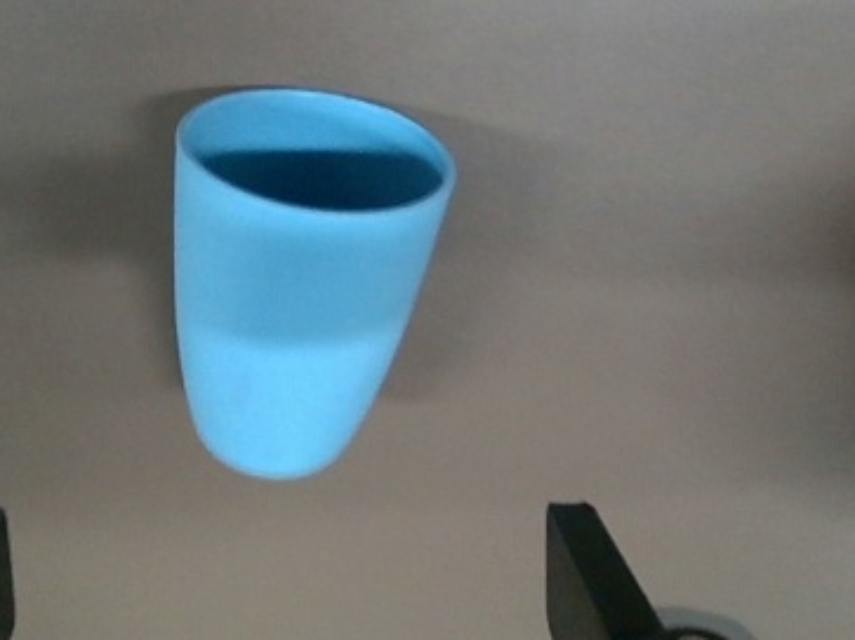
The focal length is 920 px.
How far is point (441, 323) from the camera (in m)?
0.318
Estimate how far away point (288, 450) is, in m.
0.276
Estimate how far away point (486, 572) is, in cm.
36.9
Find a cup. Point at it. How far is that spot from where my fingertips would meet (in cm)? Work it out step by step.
Where the fingertips would meet: at (280, 523), depth ≈ 16.4 cm
Cup: at (264, 335), depth ≈ 24.9 cm
Forward = object depth - fingertip depth = 24.9 - 16.4 = 8.5 cm
Right of the fingertips ≈ -1.0 cm
Down from the fingertips ≈ -2.1 cm
Total distance = sqrt(forward^2 + right^2 + down^2) = sqrt(8.5^2 + (-1.0)^2 + (-2.1)^2) = 8.8 cm
